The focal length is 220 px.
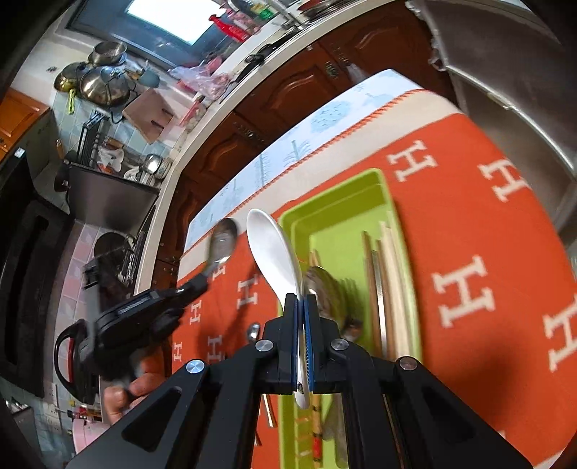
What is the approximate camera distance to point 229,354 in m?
0.291

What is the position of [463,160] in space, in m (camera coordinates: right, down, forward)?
(0.168, -0.089, 0.166)

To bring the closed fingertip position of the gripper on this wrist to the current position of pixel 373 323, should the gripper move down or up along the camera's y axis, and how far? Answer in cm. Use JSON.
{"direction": "down", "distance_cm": 2.9}

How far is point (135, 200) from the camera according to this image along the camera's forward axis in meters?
0.766

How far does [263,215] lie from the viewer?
0.489 feet

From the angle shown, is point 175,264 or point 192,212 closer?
point 175,264

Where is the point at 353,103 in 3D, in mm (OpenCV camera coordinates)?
(98, -252, 320)

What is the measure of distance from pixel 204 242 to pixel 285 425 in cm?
43.0

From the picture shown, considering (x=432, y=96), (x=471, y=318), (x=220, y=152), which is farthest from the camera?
(x=220, y=152)

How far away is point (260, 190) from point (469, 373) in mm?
396

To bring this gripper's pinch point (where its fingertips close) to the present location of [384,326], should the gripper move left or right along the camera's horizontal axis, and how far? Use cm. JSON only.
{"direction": "right", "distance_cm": 7.1}

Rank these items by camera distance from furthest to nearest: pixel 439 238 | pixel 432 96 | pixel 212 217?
pixel 212 217 → pixel 432 96 → pixel 439 238

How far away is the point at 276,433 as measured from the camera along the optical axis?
0.630 feet

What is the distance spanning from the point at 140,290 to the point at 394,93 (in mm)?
734

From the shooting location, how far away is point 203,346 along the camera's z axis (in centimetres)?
34.6

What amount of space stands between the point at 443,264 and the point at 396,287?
0.046 metres

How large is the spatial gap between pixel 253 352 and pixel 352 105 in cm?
39.5

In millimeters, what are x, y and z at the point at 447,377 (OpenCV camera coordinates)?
(116, 101, 120)

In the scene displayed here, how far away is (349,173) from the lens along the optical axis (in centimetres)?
26.3

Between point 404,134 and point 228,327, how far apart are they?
36.6cm

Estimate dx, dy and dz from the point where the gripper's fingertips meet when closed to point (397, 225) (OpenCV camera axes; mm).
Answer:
(72, -53, 21)

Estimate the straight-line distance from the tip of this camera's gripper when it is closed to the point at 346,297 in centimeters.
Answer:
9.0

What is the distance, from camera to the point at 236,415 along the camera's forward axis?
45 millimetres

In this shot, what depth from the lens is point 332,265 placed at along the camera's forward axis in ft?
0.758

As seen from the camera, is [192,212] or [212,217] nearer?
[212,217]

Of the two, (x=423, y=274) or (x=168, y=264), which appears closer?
(x=423, y=274)

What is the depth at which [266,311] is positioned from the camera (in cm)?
27.5
